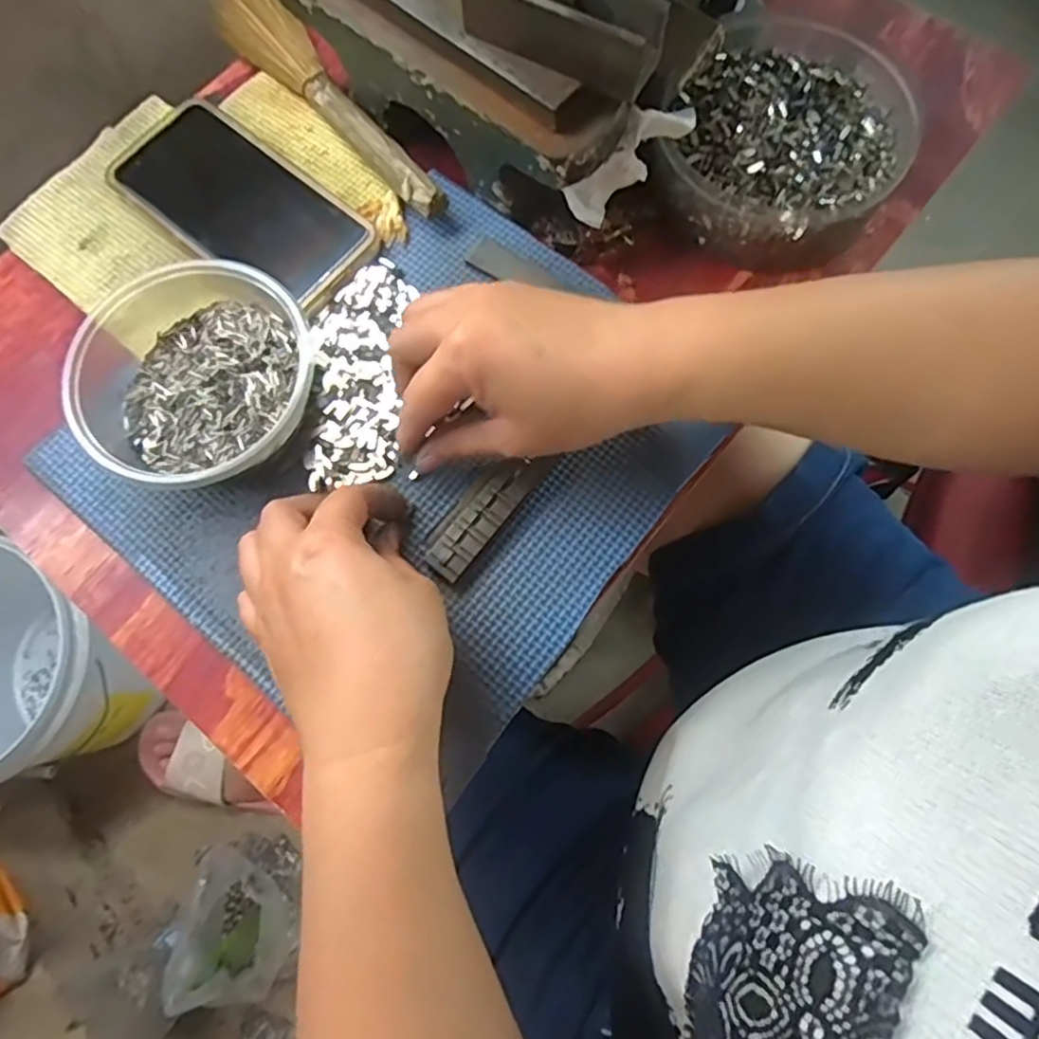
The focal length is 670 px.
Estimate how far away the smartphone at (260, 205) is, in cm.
37.6
